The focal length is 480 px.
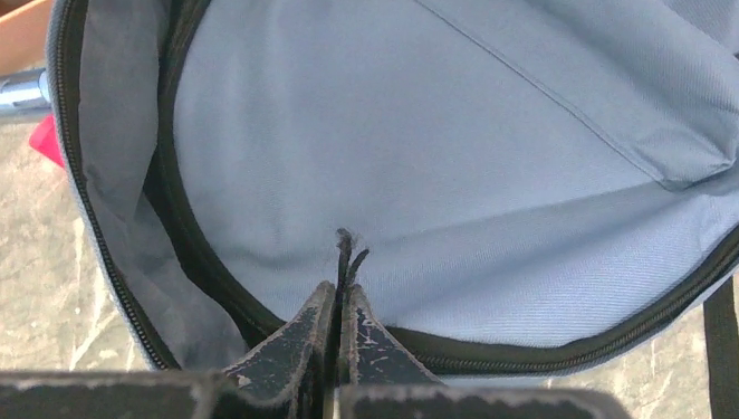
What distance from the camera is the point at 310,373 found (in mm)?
79

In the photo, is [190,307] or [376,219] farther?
[376,219]

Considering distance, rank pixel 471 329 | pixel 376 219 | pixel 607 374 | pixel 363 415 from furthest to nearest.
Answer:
pixel 607 374
pixel 376 219
pixel 471 329
pixel 363 415

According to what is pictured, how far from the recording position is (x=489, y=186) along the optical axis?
0.833 ft

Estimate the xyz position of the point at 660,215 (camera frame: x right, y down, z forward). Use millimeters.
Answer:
(147, 3, 244)

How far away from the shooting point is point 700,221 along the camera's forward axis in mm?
235

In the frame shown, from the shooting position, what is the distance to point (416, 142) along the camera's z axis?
0.252 metres

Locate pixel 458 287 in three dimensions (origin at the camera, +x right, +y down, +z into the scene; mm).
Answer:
(43, 38, 234)

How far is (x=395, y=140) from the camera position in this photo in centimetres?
25.1

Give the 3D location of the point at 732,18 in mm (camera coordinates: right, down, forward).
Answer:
(198, -104, 268)

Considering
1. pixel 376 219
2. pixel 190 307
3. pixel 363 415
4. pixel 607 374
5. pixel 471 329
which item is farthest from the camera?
pixel 607 374

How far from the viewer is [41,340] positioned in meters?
0.256

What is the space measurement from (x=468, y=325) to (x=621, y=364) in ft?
0.549

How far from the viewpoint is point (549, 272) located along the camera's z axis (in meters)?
0.234

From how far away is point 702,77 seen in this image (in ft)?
0.805

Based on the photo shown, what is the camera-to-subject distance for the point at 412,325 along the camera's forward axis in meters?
0.222

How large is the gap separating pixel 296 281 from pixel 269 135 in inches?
2.90

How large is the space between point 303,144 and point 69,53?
0.348 ft

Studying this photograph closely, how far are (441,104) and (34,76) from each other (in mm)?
221

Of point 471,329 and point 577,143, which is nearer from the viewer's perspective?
point 471,329

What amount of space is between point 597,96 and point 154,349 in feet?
0.799

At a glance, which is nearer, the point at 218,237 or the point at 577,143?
the point at 218,237

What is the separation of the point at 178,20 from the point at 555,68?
0.193 metres
